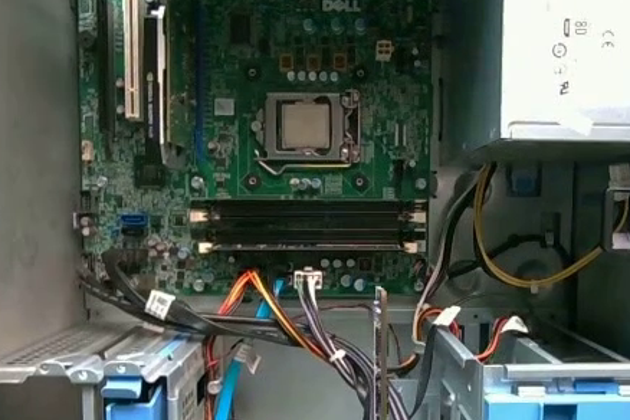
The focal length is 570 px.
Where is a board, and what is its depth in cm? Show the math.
Location: (304, 29)
Opposite edges: (81, 117), (429, 120)
Span in pixels = √((429 - 81)² + (120 - 117)²) = 348 px
Real span ≈ 24.4 cm
Distance from the camera = focal length · real span / span in pixels = 570 · 24.4 / 348 = 40.0 cm
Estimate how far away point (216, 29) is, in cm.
39.4
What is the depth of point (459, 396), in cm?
30.8
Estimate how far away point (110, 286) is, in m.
0.40
